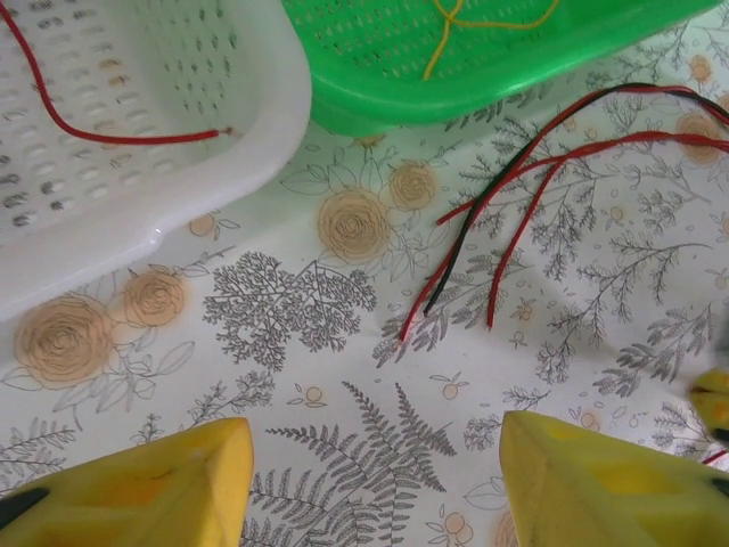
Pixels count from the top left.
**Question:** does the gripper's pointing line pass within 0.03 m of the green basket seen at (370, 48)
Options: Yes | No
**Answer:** No

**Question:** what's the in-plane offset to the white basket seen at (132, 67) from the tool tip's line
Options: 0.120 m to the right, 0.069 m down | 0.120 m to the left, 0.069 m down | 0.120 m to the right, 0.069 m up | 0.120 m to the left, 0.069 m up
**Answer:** 0.120 m to the left, 0.069 m up

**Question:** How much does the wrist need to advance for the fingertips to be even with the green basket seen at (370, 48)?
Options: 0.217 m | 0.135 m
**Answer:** 0.217 m

